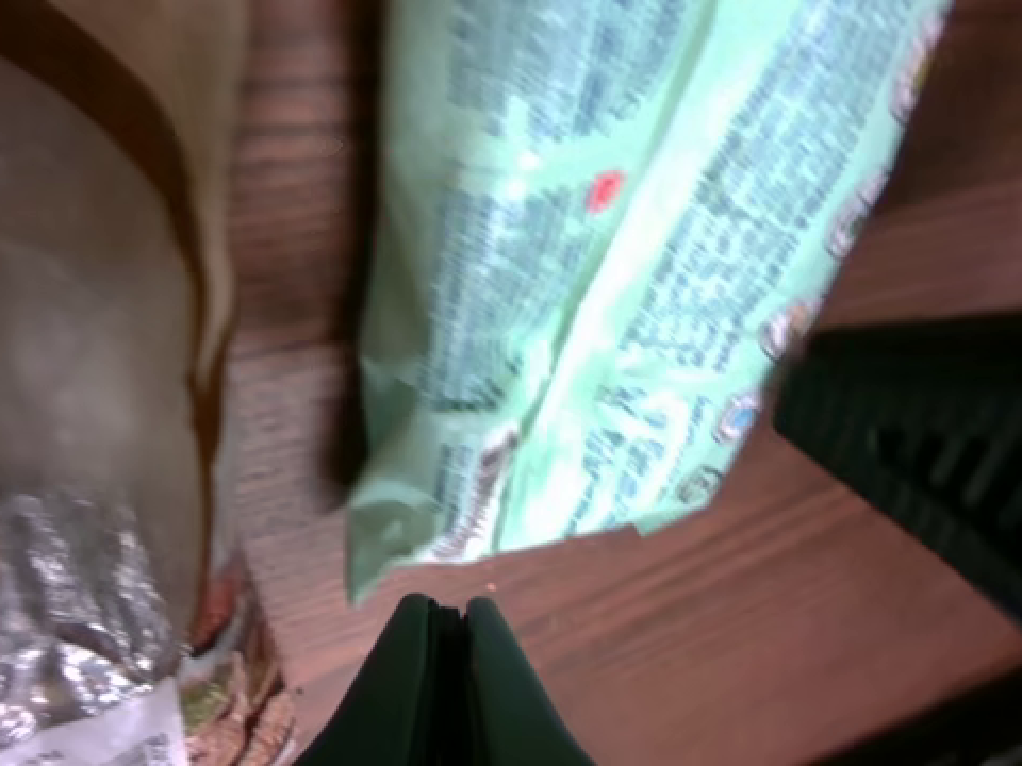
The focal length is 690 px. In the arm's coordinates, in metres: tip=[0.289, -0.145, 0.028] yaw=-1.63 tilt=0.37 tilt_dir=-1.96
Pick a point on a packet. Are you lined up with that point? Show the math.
Packet: pixel (641, 145)
Spot straight below the gripper: (400, 535)
Error right in the image: about 0.027 m
Error up in the image: about 0.061 m
Image right, in the arm's axes = (cos(yaw), sin(yaw)) = (cos(-1.63), sin(-1.63)) = (-0.059, -0.998)
Image up, in the arm's axes = (-sin(yaw), cos(yaw)) = (0.998, -0.059)
Move = error right * image right + error up * image up = 0.027 * (-0.059, -0.998) + 0.061 * (0.998, -0.059) = (0.059, -0.031) m
New position = tip + move = (0.289, -0.145) + (0.059, -0.031) = (0.348, -0.176) m
Distance to move = sqrt(0.059^2 + (-0.031)^2) = 0.067 m
Lined up (within 0.02 m)? 0.067 >= 0.02, so no
